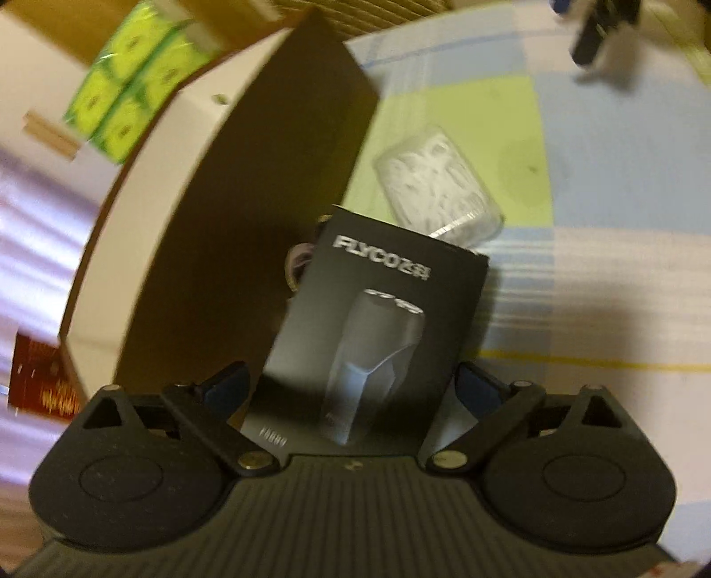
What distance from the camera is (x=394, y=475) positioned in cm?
5.6

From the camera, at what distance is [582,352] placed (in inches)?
5.23

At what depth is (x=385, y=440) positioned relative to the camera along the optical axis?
12.9 cm

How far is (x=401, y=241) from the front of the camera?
0.144 m

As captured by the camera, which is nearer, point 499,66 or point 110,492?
point 110,492

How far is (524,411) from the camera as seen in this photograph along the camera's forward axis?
7.7cm

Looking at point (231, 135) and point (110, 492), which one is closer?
point (110, 492)

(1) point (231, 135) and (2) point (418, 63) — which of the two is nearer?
(1) point (231, 135)

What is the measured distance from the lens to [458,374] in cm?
13.3

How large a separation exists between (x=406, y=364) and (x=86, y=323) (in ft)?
1.209

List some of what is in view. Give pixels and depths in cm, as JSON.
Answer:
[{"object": "big brown cardboard box", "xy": [249, 200], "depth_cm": 18.8}, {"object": "black FLYCO shaver box", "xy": [368, 329], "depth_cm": 12.9}]

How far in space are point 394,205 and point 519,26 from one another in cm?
25.8

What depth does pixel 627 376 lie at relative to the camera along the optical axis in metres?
0.115

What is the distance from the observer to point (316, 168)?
0.756 ft

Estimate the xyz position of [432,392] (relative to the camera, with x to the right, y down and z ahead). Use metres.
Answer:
(0.033, 0.045, 0.130)

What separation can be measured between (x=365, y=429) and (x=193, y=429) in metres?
0.079

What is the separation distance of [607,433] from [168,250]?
0.621 feet

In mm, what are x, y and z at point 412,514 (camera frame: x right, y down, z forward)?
(10, 39, 46)
